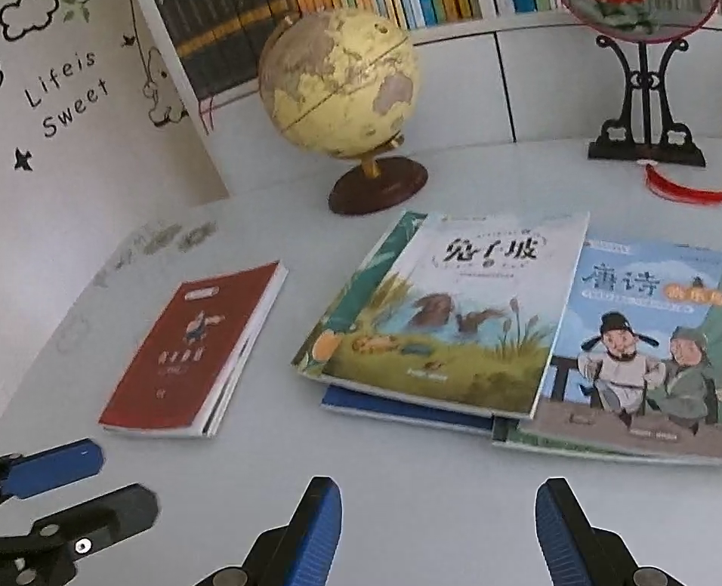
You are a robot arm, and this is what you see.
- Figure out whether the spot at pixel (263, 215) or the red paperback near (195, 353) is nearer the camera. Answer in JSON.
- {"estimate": "red paperback near (195, 353)"}
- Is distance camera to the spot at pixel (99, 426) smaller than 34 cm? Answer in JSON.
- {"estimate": false}
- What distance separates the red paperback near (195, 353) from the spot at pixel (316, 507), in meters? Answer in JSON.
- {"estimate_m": 0.401}
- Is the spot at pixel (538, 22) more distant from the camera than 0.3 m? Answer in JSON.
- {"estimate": true}
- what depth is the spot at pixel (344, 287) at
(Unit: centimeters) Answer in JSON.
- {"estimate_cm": 44.2}
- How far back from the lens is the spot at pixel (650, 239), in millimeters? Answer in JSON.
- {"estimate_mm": 386}
